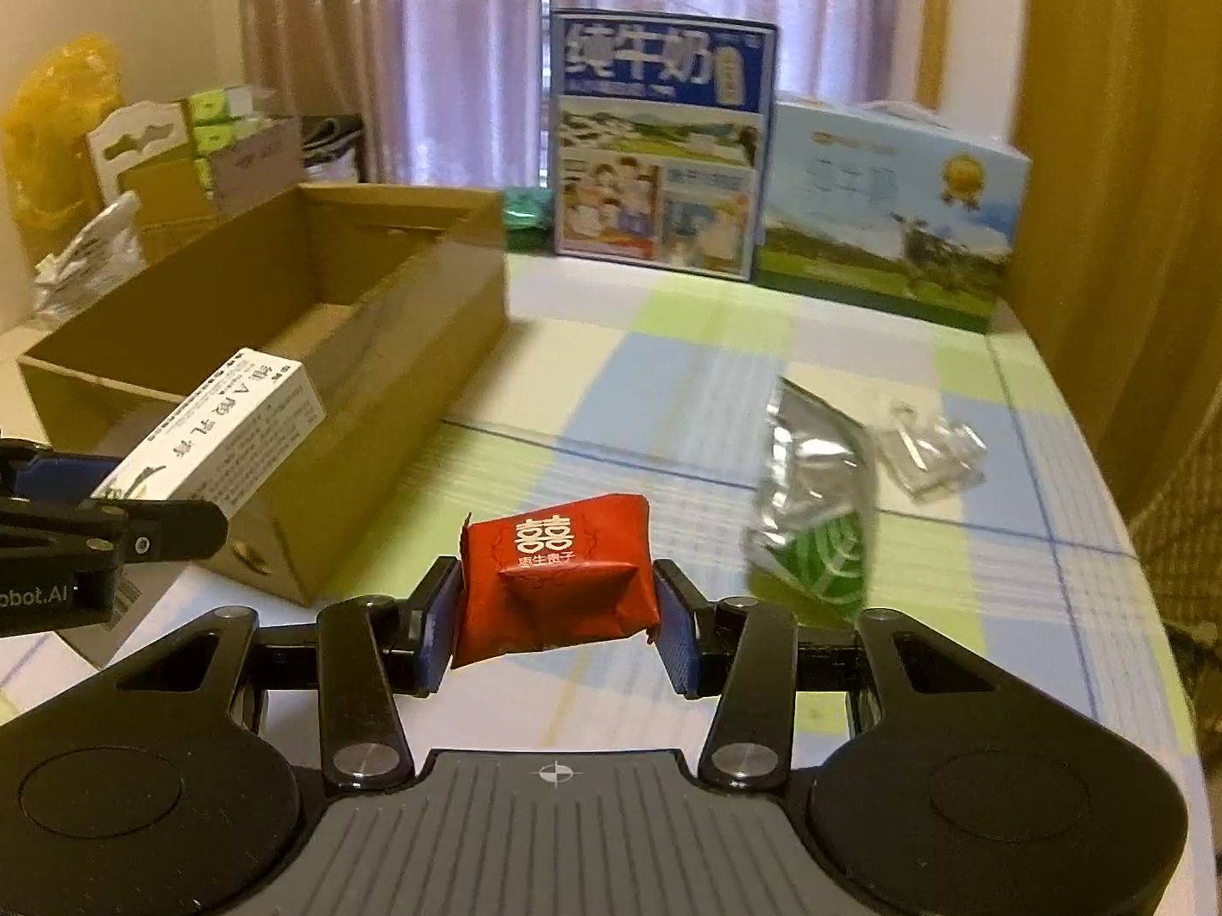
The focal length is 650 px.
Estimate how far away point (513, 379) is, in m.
0.506
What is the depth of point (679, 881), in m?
0.041
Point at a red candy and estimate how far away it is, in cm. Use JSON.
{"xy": [556, 574], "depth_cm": 13.0}
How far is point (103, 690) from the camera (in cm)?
5.8
